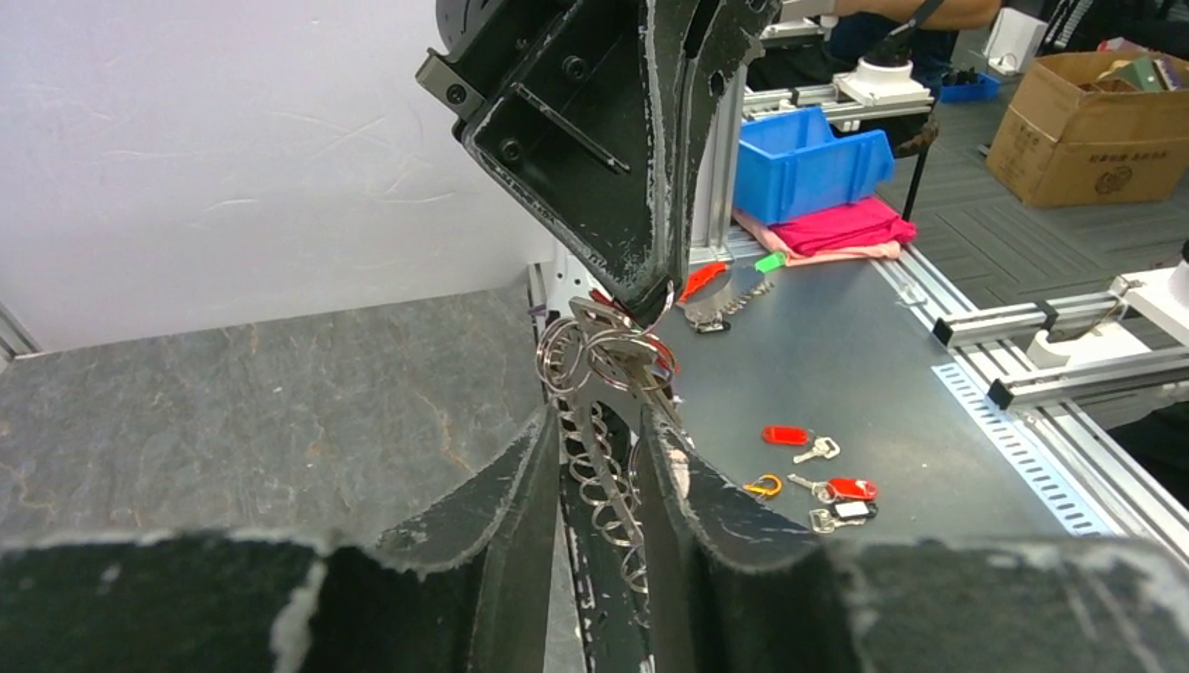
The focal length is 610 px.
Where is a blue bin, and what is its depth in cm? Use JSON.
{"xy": [806, 171], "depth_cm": 89.5}
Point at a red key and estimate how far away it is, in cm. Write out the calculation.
Location: (778, 435)
Edge pixels: (763, 436), (808, 436)
Size in the image = 808 - 763 = 45 px
True size ≈ 4.9 cm
Depth = focal length · true size / size in the image = 610 · 4.9 / 45 = 66.4 cm
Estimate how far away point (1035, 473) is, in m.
0.619
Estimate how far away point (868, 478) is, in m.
0.621
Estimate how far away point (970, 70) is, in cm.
346.1
